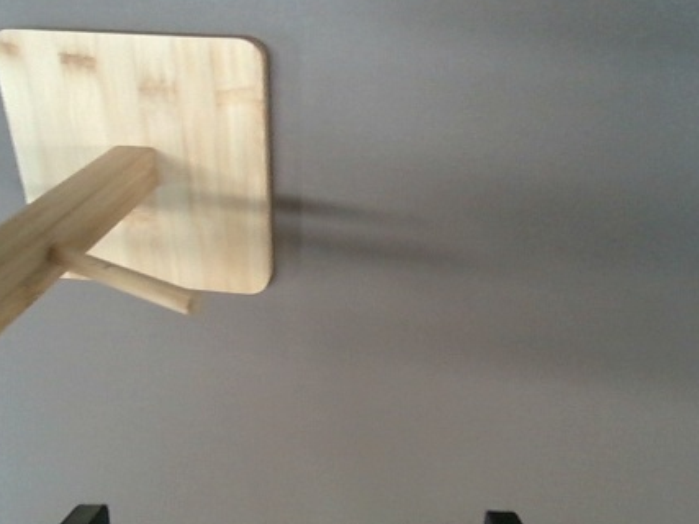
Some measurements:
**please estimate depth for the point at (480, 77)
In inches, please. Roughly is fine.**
roughly 14 inches

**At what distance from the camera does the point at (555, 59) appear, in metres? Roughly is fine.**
roughly 0.34 metres

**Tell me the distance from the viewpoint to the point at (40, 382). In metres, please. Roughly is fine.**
roughly 0.49 metres

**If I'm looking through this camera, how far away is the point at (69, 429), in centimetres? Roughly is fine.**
roughly 50 centimetres

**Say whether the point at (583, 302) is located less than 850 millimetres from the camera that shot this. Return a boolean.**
true

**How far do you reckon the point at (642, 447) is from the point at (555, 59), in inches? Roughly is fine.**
roughly 11 inches

